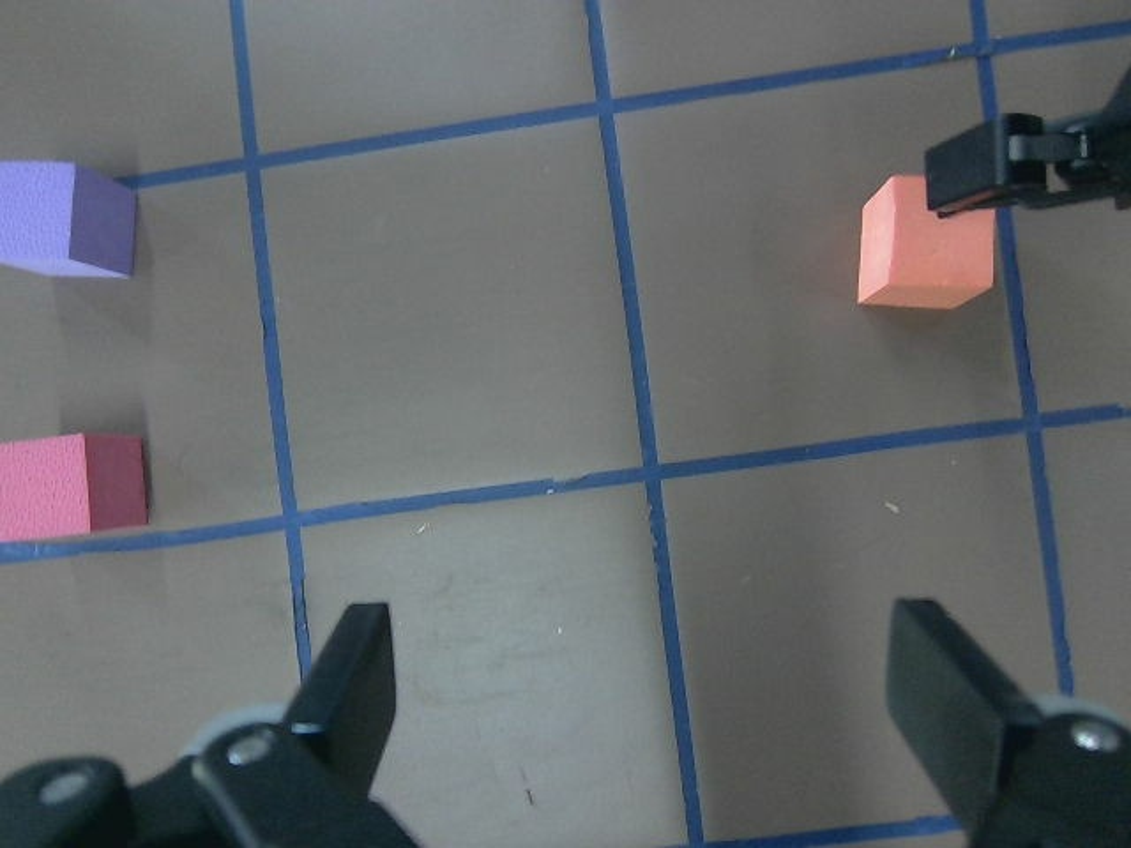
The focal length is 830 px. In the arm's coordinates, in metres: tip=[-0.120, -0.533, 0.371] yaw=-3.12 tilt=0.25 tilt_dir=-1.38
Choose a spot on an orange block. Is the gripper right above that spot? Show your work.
Orange block: at (925, 260)
Going straight down, the gripper lands at: (638, 504)
Offset right in the image ≈ 0.161 m
Offset up in the image ≈ 0.139 m
Image right, in the arm's axes = (cos(yaw), sin(yaw)) = (cos(-3.12), sin(-3.12)) = (-1.000, -0.022)
Image up, in the arm's axes = (-sin(yaw), cos(yaw)) = (0.022, -1.000)
Move = offset right × image right + offset up × image up = 0.161 × (-1.000, -0.022) + 0.139 × (0.022, -1.000) = (-0.158, -0.143) m
New position = tip + move = (-0.120, -0.533) + (-0.158, -0.143) = (-0.278, -0.676) m
Distance to move = √((-0.158)² + (-0.143)²) = 0.213 m
Lined up (within 0.02 m)? 0.213 ≥ 0.02, so no
